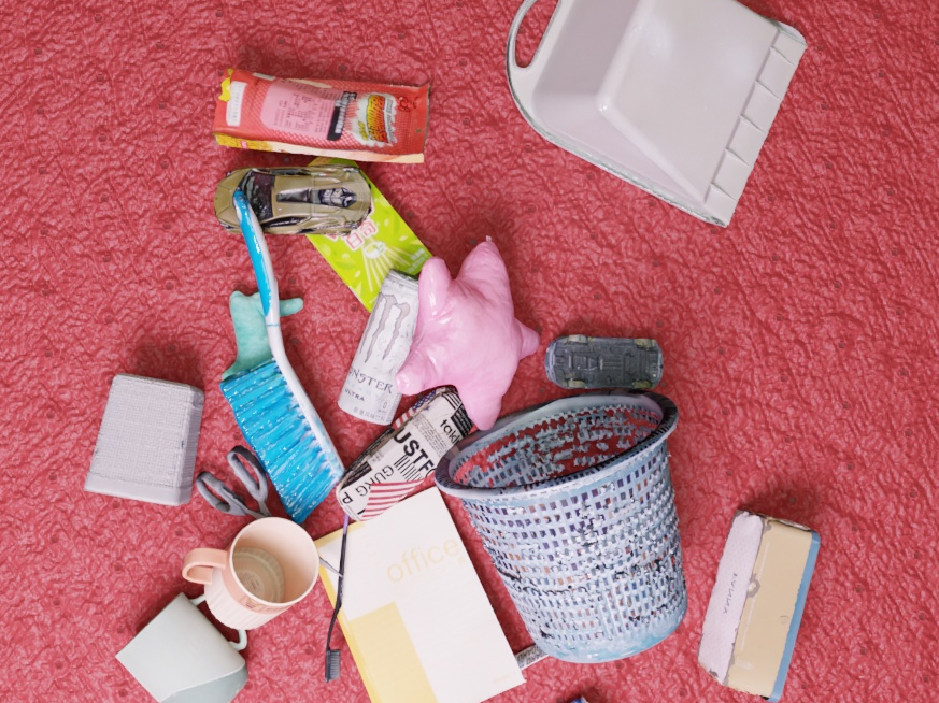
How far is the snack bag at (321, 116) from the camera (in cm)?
97.6
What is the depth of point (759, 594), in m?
0.930
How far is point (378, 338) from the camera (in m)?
0.938
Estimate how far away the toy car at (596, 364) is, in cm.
99.5
